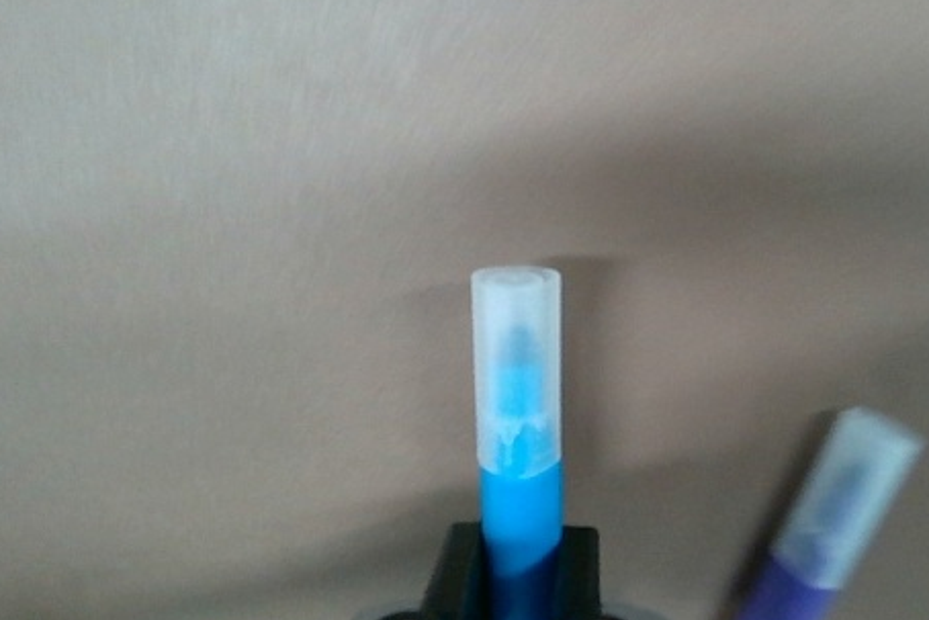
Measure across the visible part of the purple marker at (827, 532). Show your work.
Actual span ≈ 1.7 cm
Endpoints: (789, 513), (864, 551)
Apparent span = √((864 - 789)² + (551 - 513)²) = 84 px
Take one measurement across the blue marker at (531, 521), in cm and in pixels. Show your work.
Actual span ≈ 1.4 cm
Endpoints: (483, 522), (561, 521)
Apparent span = √((561 - 483)² + (522 - 521)²) = 78 px
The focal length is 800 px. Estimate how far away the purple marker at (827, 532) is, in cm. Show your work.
Depth = focal length · actual span / apparent span = 800 · 1.7 / 84 = 16.2 cm
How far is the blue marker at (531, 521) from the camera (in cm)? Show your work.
Depth = focal length · actual span / apparent span = 800 · 1.4 / 78 = 14.4 cm
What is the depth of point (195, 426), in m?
0.172
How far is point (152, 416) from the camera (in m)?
0.172
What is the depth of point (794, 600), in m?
0.166
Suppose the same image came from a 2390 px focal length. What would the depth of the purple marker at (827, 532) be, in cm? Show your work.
Depth = focal length · actual span / apparent span = 2390 · 1.7 / 84 = 48.4 cm
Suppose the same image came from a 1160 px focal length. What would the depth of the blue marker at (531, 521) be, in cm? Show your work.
Depth = focal length · actual span / apparent span = 1160 · 1.4 / 78 = 20.8 cm
